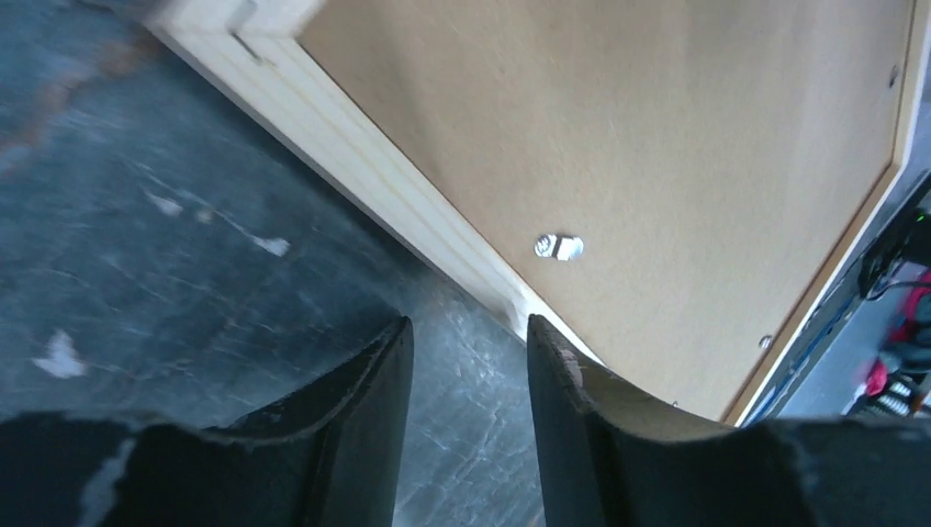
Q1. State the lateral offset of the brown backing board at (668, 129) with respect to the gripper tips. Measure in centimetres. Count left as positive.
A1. -8.0

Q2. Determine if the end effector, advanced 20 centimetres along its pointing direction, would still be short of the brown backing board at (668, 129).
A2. No

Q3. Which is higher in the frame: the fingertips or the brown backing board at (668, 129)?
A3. The brown backing board at (668, 129)

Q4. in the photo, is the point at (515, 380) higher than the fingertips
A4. No

